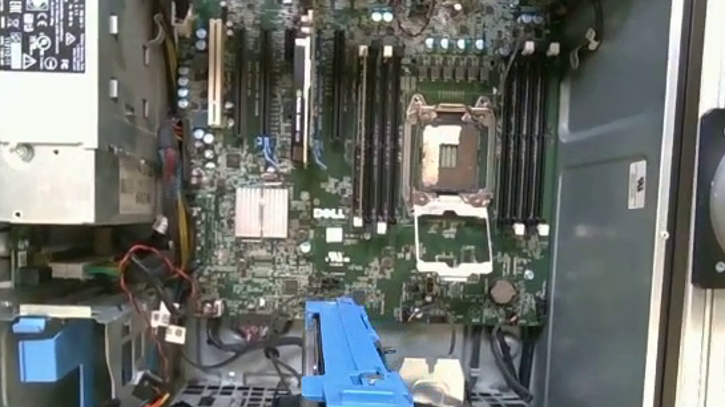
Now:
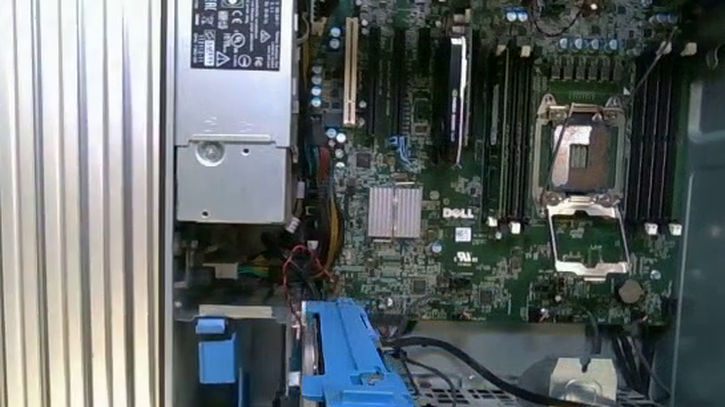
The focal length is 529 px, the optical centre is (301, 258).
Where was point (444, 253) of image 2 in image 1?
[316, 253]
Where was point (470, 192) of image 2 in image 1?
[340, 192]
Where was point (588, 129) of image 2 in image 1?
[458, 129]
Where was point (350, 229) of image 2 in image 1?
[221, 229]
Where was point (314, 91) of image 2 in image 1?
[181, 92]
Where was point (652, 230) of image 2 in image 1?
[519, 230]
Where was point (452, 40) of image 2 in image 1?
[298, 41]
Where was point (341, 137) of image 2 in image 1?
[208, 138]
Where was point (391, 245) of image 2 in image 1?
[262, 245]
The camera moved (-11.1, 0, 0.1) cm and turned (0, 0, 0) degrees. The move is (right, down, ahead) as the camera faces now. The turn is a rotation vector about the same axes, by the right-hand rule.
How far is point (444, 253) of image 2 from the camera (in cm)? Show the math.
Same point in image 1: (316, 253)
Lens distortion: small
With the camera's turn undone = (316, 253) rotated by (0, 0, 0) degrees = (316, 253)
Shift in x = 316 - 444 = -128 px
Pixels from centre = 316 - 301 = 15 px
Depth = (focal length · move right - pixels from centre · move ahead) / shift = (529 · (-11.1) - 15 · 0.1) / (-128) = (-5871.9 - 1.5) / (-128) = -5873.4 / (-128) = 45.9 cm
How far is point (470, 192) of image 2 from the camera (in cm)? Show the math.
Same point in image 1: (340, 192)
Lens distortion: small
With the camera's turn undone = (340, 192) rotated by (0, 0, 0) degrees = (340, 192)
Shift in x = 340 - 470 = -130 px
Pixels from centre = 340 - 301 = 39 px
Depth = (focal length · move right - pixels from centre · move ahead) / shift = (529 · (-11.1) - 39 · 0.1) / (-130) = (-5871.9 - 3.9) / (-130) = -5875.8 / (-130) = 45.2 cm
